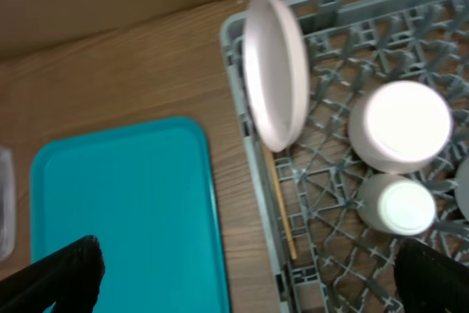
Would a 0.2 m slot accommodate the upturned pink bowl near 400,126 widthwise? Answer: yep
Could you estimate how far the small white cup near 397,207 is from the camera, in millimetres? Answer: 323 mm
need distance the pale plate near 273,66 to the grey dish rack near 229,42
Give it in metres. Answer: 0.074 m
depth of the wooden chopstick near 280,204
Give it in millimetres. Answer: 419 mm
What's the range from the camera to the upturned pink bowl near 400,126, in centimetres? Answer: 35.8 cm
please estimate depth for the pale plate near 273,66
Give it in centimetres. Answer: 37.7 cm
